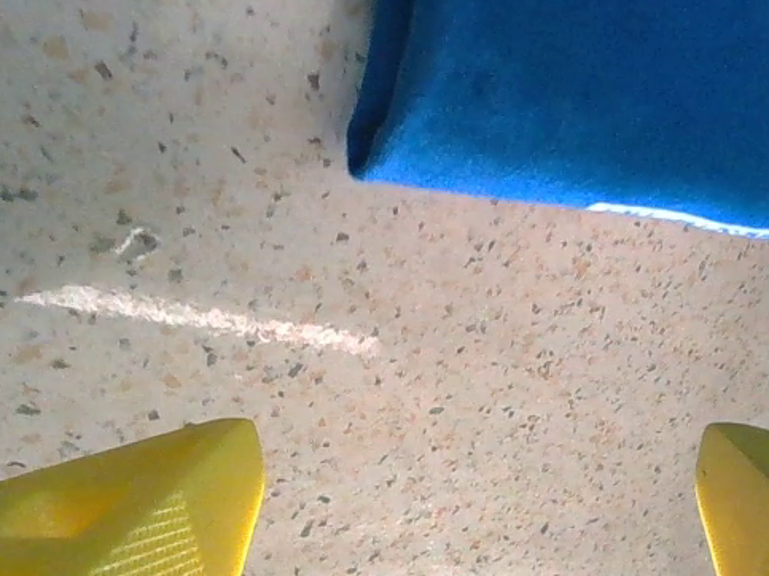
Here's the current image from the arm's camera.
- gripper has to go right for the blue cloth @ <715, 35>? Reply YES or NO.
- YES
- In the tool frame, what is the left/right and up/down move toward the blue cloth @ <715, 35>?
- It's 5.8 centimetres to the right and 4.5 centimetres up in the gripper's frame.
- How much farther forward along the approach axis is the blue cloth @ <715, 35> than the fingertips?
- Something like 9.1 centimetres.
